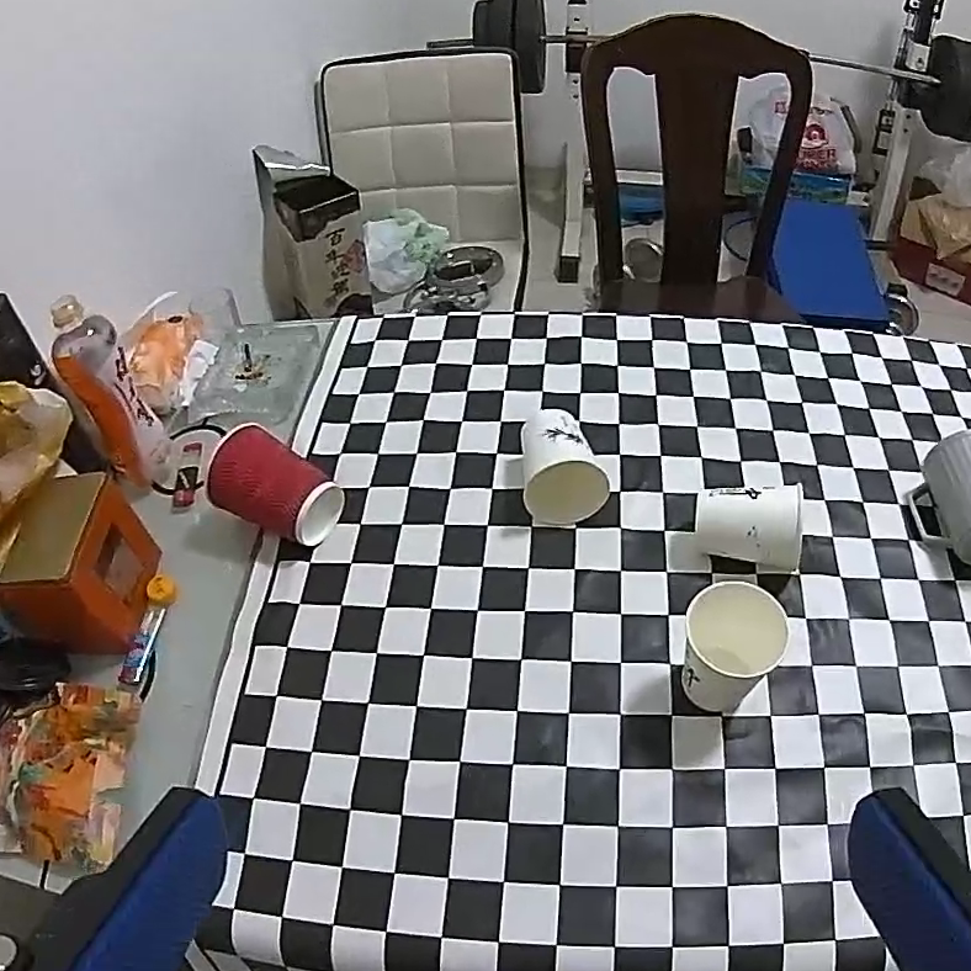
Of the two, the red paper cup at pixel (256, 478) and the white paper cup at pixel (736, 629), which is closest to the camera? Of the red paper cup at pixel (256, 478) and the white paper cup at pixel (736, 629), nearest the camera position is the white paper cup.
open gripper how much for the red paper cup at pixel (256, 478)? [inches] The red paper cup at pixel (256, 478) measures 2.8 inches across.
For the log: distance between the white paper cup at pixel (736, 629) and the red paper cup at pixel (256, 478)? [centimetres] The Euclidean distance from the white paper cup at pixel (736, 629) to the red paper cup at pixel (256, 478) measures 40.7 centimetres.
